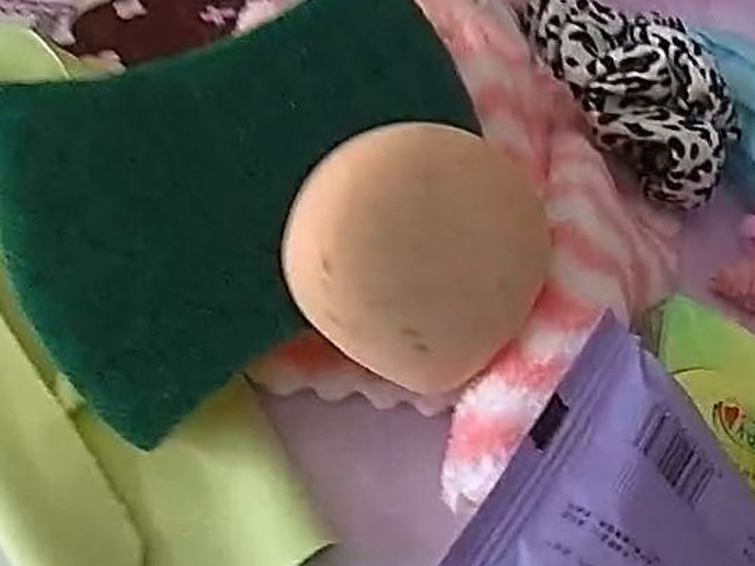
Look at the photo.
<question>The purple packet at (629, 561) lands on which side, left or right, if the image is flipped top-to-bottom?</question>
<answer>right</answer>
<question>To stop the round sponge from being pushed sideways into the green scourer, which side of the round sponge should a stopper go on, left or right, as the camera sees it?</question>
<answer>left</answer>
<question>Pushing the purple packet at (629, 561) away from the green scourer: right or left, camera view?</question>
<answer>right</answer>
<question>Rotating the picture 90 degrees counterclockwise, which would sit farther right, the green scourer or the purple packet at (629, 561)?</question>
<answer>the purple packet</answer>
